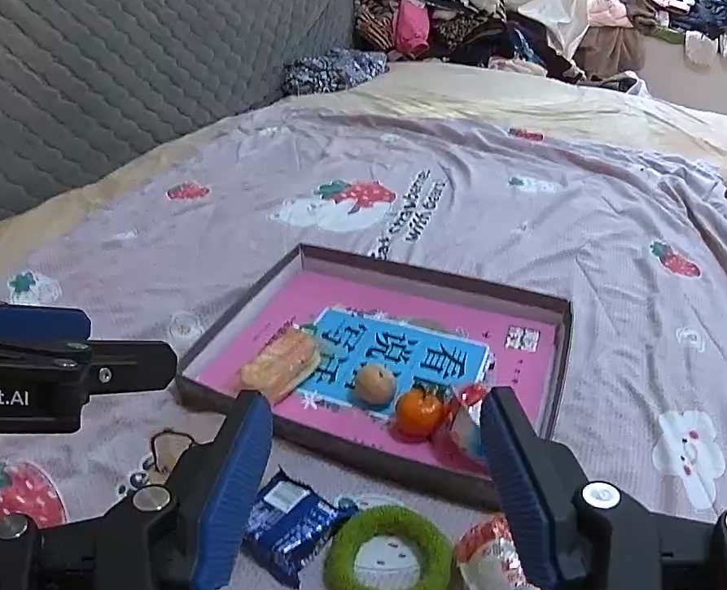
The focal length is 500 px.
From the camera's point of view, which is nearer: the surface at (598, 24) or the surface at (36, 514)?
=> the surface at (36, 514)
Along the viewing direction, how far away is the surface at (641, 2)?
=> 206.8 cm
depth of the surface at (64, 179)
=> 80.0 cm
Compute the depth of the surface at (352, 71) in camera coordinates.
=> 137.6 cm
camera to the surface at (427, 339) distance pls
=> 46.4 cm
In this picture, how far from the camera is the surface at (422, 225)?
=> 64.1 cm
